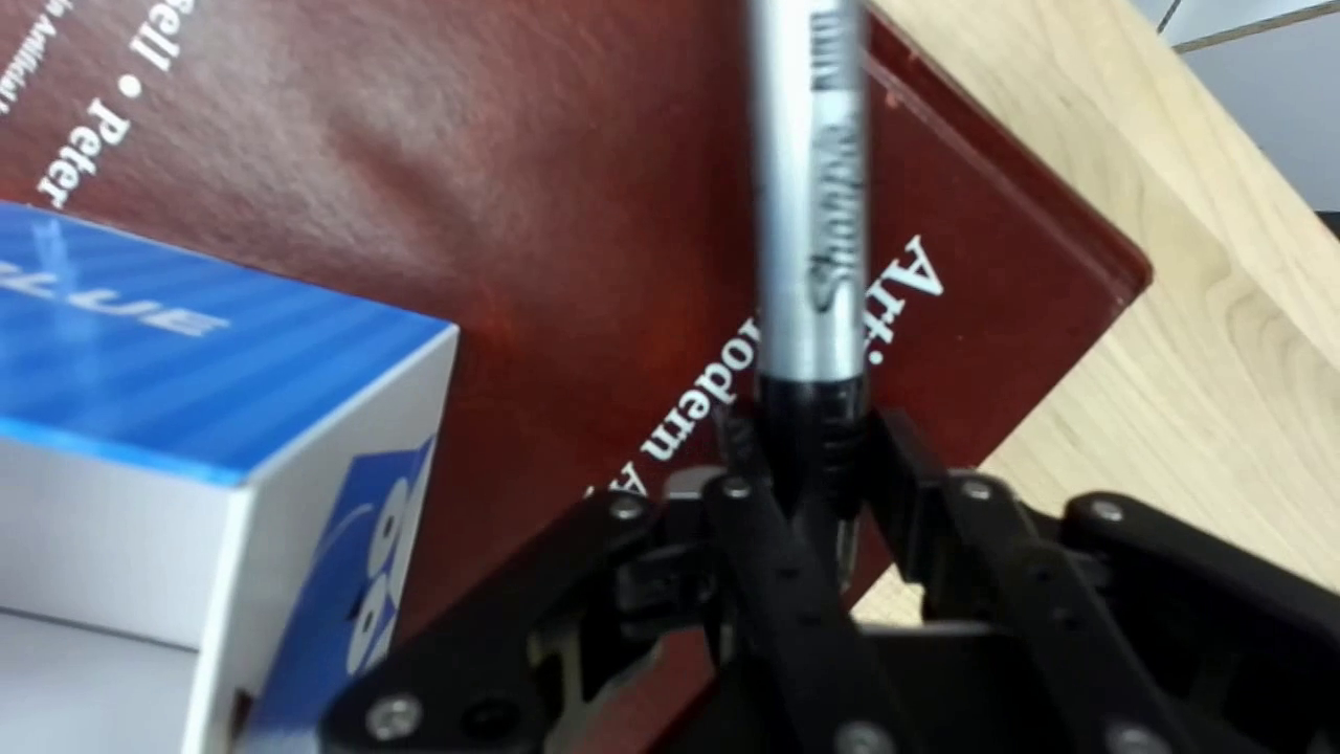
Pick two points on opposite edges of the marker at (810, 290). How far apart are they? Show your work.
Physical size ≈ 2.0 cm
Opposite edges: (759, 291), (864, 289)
Size in the image = √((864 − 759)² + (291 − 289)²) = 105 px
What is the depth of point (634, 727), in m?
0.188
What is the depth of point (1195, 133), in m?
0.200
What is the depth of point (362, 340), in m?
0.138
